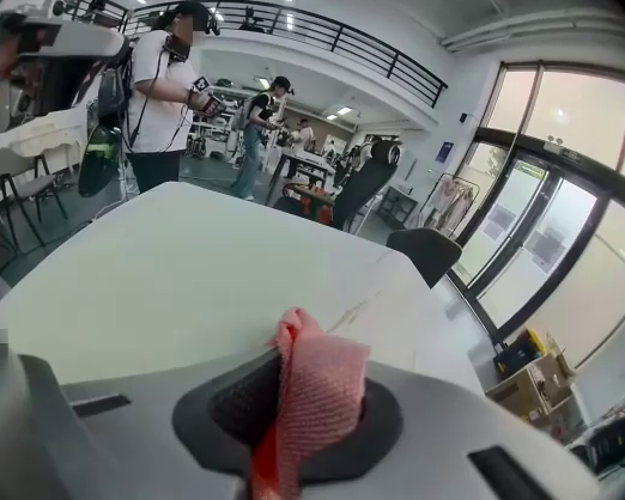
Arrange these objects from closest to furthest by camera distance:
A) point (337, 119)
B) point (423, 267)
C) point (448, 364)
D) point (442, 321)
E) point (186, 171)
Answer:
1. point (448, 364)
2. point (442, 321)
3. point (423, 267)
4. point (186, 171)
5. point (337, 119)

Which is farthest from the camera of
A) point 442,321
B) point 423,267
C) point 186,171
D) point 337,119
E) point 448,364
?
point 337,119

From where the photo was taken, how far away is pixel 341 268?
34.1 cm

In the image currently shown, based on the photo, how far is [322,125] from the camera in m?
5.092

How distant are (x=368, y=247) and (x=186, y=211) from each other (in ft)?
1.388

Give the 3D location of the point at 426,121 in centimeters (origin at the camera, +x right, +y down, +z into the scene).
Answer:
(260.9, -286.6, 328.4)

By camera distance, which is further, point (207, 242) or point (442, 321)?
point (442, 321)

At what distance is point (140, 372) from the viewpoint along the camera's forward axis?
10.0 cm

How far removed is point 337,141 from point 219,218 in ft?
20.286

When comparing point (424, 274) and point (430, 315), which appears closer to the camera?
point (430, 315)

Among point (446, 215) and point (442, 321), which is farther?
point (446, 215)

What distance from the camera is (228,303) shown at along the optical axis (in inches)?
7.81

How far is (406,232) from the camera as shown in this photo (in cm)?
93.2

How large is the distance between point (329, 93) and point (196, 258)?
19.317 ft

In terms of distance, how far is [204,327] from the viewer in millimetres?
164

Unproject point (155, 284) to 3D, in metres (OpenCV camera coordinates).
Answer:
(-0.191, 0.041, 0.171)

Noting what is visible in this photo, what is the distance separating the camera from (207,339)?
6.15 inches

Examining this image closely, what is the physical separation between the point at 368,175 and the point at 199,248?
1171 millimetres

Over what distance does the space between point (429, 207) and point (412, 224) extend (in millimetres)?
483

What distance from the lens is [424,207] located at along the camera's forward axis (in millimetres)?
3372

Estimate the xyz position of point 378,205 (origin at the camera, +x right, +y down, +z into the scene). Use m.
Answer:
(1.666, -1.120, 4.393)

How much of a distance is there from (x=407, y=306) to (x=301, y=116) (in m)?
6.417

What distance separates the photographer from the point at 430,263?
36.96 inches
